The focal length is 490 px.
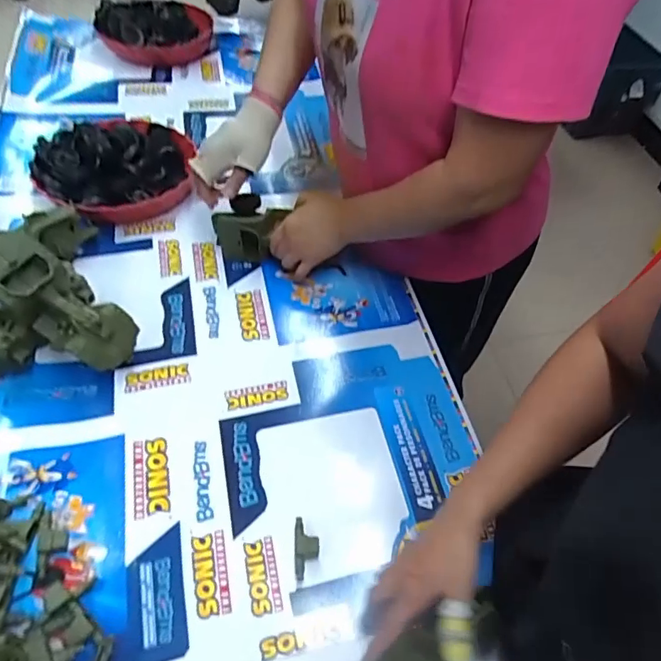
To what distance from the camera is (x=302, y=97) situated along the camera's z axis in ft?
3.52

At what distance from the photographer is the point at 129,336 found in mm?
632

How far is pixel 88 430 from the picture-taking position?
602 mm

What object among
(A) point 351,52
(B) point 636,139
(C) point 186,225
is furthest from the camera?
(B) point 636,139

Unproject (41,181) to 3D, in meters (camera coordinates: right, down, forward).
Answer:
(-0.411, -0.208, 0.801)

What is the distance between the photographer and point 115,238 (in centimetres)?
80.5

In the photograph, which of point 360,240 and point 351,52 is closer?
point 351,52

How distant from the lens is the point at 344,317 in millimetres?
718

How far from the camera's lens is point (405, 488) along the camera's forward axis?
550 mm

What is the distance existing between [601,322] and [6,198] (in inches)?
33.41

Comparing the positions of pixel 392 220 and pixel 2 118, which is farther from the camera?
pixel 2 118

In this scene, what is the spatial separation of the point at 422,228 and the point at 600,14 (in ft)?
0.83

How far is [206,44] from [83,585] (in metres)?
1.09

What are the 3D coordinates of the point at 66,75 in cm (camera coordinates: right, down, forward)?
(-49.2, -47.3, 107.1)

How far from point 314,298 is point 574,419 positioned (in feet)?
1.47

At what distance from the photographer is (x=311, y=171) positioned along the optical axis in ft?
3.03

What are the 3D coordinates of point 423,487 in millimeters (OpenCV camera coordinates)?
(110, 186, 548)

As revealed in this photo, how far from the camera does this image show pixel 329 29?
56.8 cm

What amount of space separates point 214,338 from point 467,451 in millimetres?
370

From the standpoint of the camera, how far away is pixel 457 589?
36.9 centimetres

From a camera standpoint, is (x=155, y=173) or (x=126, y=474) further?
(x=155, y=173)

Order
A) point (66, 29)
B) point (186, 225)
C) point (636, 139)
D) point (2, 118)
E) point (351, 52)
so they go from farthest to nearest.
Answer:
1. point (636, 139)
2. point (66, 29)
3. point (2, 118)
4. point (186, 225)
5. point (351, 52)

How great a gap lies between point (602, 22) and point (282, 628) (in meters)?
0.63
